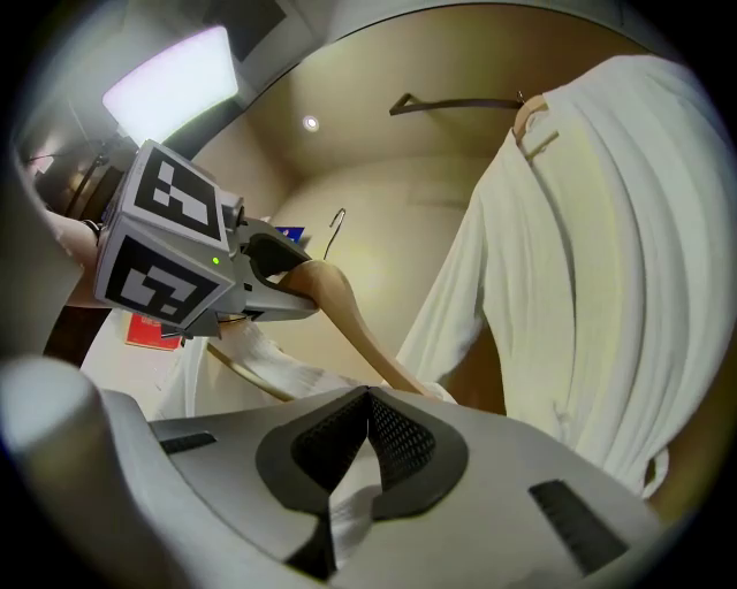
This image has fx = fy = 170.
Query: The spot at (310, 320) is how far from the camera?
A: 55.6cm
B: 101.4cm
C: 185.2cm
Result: A
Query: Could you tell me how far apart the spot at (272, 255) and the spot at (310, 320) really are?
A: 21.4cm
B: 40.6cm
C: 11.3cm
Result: B
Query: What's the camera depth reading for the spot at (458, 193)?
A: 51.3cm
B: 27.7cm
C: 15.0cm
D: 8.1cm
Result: A
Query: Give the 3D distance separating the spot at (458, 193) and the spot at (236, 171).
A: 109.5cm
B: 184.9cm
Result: A
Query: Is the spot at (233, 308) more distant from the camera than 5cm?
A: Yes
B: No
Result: A
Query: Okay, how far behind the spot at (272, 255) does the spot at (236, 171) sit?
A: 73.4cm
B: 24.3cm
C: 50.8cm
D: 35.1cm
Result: C
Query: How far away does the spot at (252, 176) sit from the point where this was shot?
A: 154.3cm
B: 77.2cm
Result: B
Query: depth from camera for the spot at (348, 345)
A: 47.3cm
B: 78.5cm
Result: A
